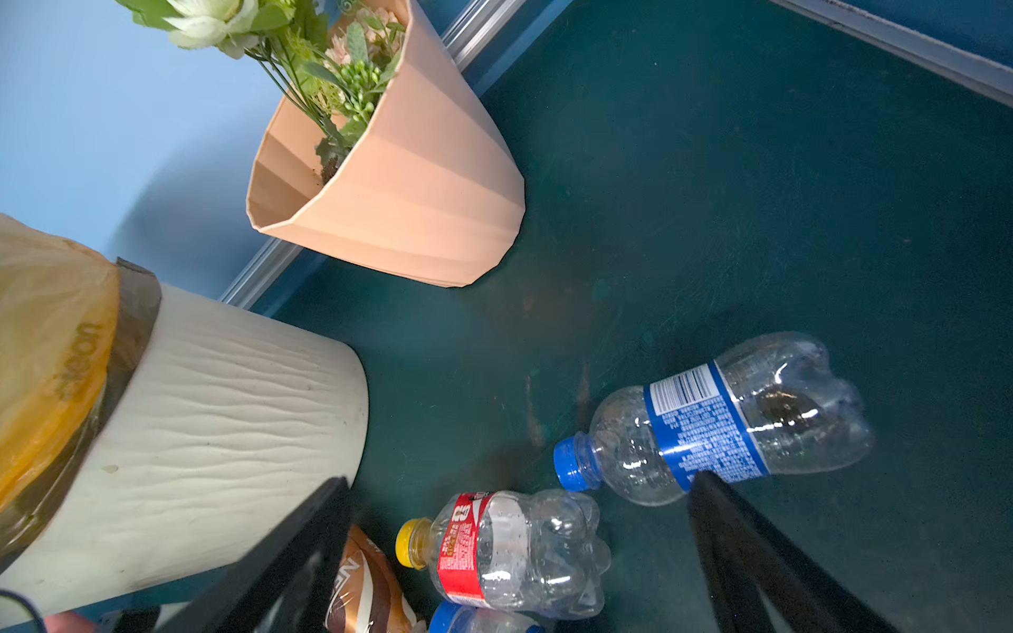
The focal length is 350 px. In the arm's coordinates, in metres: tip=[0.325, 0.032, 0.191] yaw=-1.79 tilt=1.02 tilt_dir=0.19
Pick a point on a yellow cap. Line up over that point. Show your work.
Yellow cap: at (420, 524)
Where the gripper would land: (636, 476)
Error right in the picture ≈ -0.174 m
Error up in the picture ≈ -0.033 m
Picture right, in the arm's axes = (cos(yaw), sin(yaw)) = (cos(-1.79), sin(-1.79)) = (-0.217, -0.976)
Picture up, in the arm's axes = (-sin(yaw), cos(yaw)) = (0.976, -0.217)
Move = error right · picture right + error up · picture up = -0.174 · (-0.217, -0.976) + (-0.033) · (0.976, -0.217) = (0.006, 0.177) m
Goal = tip + move = (0.325, 0.032) + (0.006, 0.177) = (0.331, 0.209) m
Distance to move = √(0.006² + 0.177²) = 0.177 m
Already lined up (within 0.02 m)? 0.177 ≥ 0.02, so no
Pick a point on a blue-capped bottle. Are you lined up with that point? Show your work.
Blue-capped bottle: at (757, 414)
Where the gripper would land: (636, 476)
Error right in the picture ≈ 0.063 m
Error up in the picture ≈ 0.026 m
Picture right, in the arm's axes = (cos(yaw), sin(yaw)) = (cos(-1.79), sin(-1.79)) = (-0.217, -0.976)
Picture up, in the arm's axes = (-sin(yaw), cos(yaw)) = (0.976, -0.217)
Move = error right · picture right + error up · picture up = 0.063 · (-0.217, -0.976) + 0.026 · (0.976, -0.217) = (0.012, -0.067) m
Goal = tip + move = (0.325, 0.032) + (0.012, -0.067) = (0.337, -0.035) m
Distance to move = √(0.012² + (-0.067)²) = 0.068 m
Lined up (within 0.02 m)? 0.068 ≥ 0.02, so no
